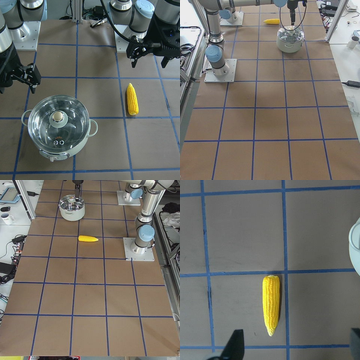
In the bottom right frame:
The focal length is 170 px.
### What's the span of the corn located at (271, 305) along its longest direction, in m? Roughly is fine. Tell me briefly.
In real life, the corn located at (271, 305) is about 0.18 m long.

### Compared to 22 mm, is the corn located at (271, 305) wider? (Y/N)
Y.

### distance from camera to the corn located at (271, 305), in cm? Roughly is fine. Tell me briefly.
Looking through the camera, the corn located at (271, 305) is about 49 cm away.

